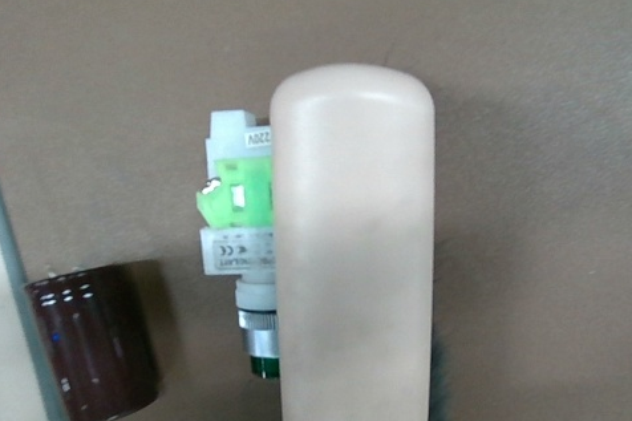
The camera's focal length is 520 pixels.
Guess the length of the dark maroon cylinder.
about 2.0 inches
